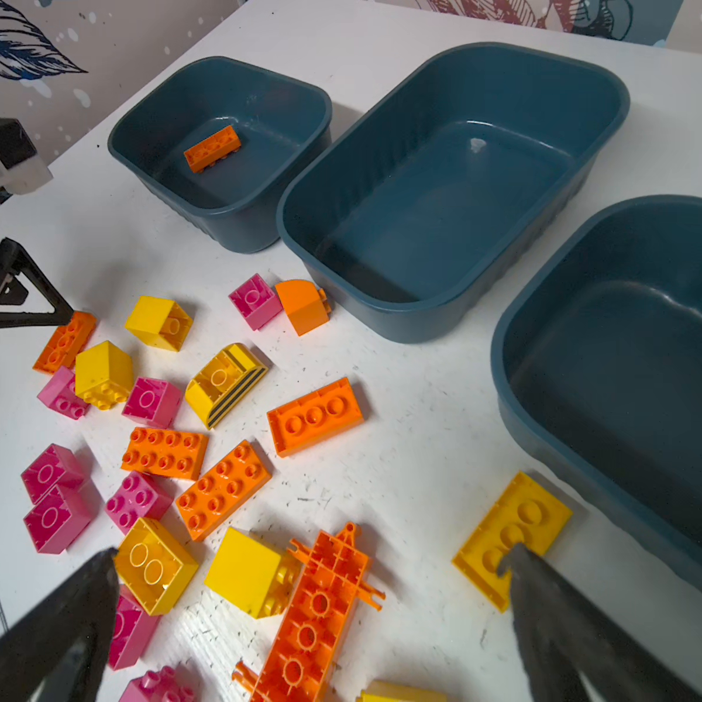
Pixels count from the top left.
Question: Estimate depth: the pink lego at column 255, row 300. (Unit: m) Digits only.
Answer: 0.337

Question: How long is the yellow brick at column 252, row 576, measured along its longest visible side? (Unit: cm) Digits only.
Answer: 4.8

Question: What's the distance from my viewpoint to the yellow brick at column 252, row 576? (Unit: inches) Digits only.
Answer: 8.7

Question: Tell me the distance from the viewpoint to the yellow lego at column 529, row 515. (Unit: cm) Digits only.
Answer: 21.9

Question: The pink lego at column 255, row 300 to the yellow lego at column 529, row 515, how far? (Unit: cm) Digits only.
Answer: 24.0

